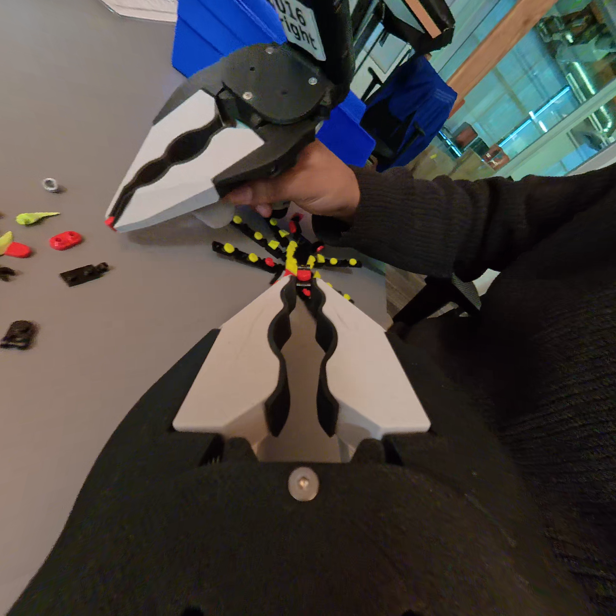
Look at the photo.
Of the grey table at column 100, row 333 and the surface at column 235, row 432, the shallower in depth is the surface at column 235, row 432.
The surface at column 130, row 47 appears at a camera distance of 30 cm.
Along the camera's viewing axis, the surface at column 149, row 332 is 16 cm out.
